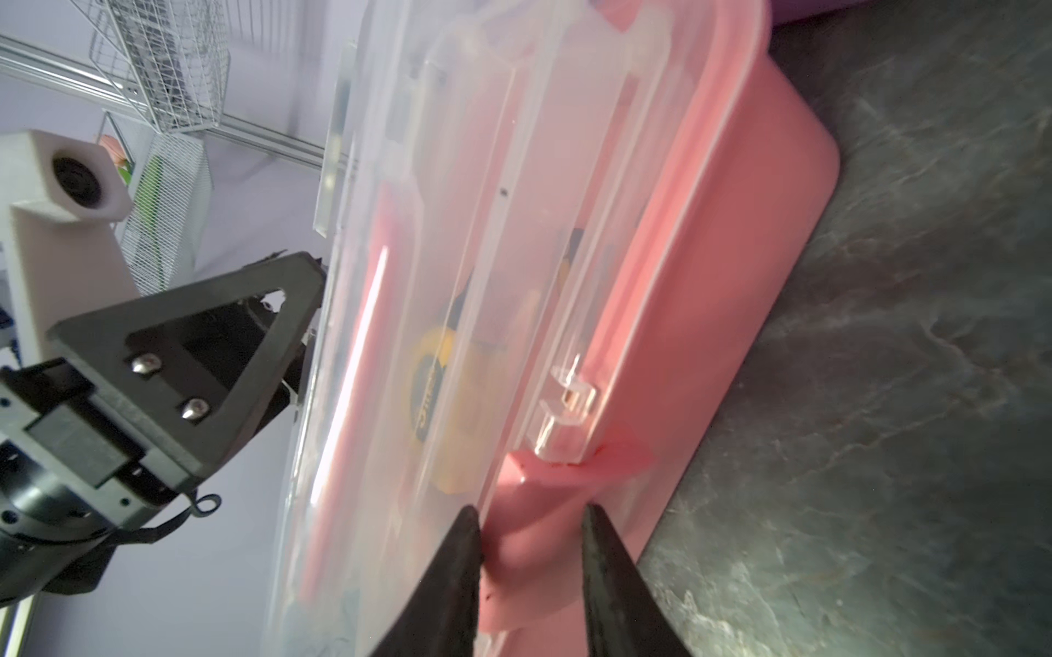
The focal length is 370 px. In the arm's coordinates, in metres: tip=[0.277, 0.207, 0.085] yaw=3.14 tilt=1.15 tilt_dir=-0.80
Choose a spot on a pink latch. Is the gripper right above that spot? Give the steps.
Pink latch: pixel (535, 535)
Where the gripper would land: (705, 501)
Error right in the image ≈ 0.010 m (measured parallel to the ground, though from here the point appears left of the landing spot)
Error up in the image ≈ 0.002 m
Image right, in the arm's axes = (cos(yaw), sin(yaw)) = (cos(3.14), sin(3.14)) = (-1.000, 0.002)
Image up, in the arm's axes = (-sin(yaw), cos(yaw)) = (-0.002, -1.000)
Move = error right · image right + error up · image up = 0.010 · (-1.000, 0.002) + 0.002 · (-0.002, -1.000) = (-0.010, -0.002) m
Target = tip + move = (0.277, 0.207) + (-0.010, -0.002) = (0.267, 0.205) m
Distance to move = √((-0.010)² + (-0.002)²) = 0.010 m
Lined up (within 0.02 m)? 0.010 < 0.02, so yes
